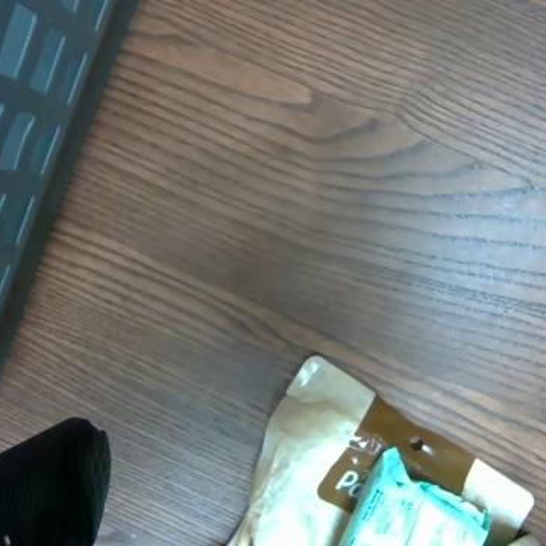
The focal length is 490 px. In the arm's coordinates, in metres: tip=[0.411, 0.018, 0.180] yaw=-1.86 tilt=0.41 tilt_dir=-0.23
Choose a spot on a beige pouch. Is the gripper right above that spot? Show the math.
Beige pouch: pixel (337, 425)
Where the gripper would land: (344, 318)
Error right in the image: about -0.003 m
Error up in the image: about -0.056 m
Image right, in the arm's axes = (cos(yaw), sin(yaw)) = (cos(-1.86), sin(-1.86)) = (-0.285, -0.958)
Image up, in the arm's axes = (-sin(yaw), cos(yaw)) = (0.958, -0.285)
Move = error right * image right + error up * image up = -0.003 * (-0.285, -0.958) + (-0.056) * (0.958, -0.285) = (-0.053, 0.019) m
New position = tip + move = (0.411, 0.018) + (-0.053, 0.019) = (0.358, 0.037) m
Length of the move = sqrt((-0.053)^2 + 0.019^2) = 0.056 m
Lined up (within 0.02 m)? 0.056 >= 0.02, so no
